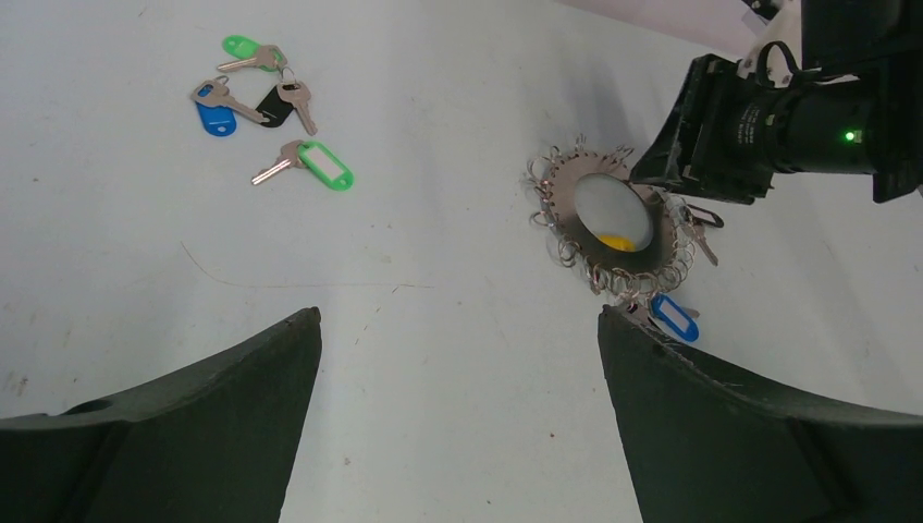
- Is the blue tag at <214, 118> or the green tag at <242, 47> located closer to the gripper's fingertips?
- the blue tag
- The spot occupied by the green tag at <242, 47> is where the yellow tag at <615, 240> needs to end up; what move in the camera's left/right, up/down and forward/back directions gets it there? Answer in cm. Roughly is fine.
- left by 32 cm, up by 16 cm and back by 4 cm
